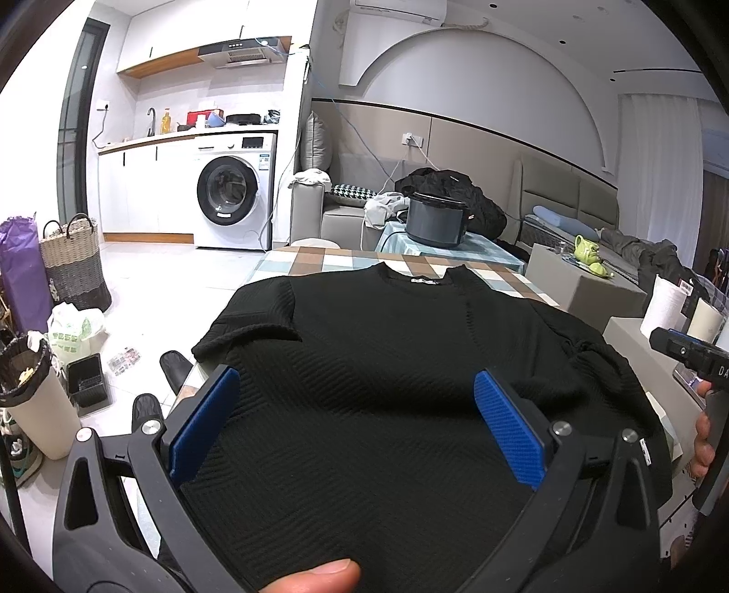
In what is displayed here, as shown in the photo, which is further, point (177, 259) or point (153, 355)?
point (177, 259)

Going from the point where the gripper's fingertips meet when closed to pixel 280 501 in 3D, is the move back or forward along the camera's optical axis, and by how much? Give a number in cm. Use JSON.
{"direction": "forward", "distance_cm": 7.5}

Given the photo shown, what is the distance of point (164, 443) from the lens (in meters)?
0.062

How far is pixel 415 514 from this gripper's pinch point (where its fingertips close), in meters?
0.208

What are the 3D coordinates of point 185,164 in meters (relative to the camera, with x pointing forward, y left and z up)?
(2.292, 1.721, 1.243)

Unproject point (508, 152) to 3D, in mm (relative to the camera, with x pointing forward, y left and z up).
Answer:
(2571, -1720, 1521)

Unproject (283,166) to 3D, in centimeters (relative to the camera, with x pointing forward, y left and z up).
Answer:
(232.9, 65.1, 108.9)

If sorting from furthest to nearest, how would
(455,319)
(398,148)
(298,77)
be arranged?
(398,148), (298,77), (455,319)

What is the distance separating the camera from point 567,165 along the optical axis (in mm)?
2627

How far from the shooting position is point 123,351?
1099 mm

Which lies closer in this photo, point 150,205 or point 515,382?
point 515,382

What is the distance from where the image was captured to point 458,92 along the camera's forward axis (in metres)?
2.376

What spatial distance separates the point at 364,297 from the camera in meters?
0.618

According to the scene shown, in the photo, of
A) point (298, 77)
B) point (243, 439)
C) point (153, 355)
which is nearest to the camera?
point (243, 439)

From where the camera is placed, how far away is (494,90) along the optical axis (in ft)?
7.698

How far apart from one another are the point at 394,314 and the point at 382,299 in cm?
6.4

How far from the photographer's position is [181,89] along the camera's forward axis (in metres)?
2.219

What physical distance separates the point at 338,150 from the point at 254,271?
2.366 meters

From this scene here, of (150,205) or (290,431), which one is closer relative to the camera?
(290,431)

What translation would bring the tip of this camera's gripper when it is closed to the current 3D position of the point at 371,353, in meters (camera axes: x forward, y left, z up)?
(0.286, -0.025, -0.065)

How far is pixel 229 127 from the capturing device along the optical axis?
217.8cm

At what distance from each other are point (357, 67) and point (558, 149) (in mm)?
2634

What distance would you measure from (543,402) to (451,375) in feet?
0.556

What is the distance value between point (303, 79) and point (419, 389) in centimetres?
256.0

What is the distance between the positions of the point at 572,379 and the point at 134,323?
199.8 centimetres

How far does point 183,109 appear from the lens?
231.3 centimetres

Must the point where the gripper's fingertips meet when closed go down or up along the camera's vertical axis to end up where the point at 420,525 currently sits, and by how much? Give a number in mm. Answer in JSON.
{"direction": "down", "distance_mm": 191}
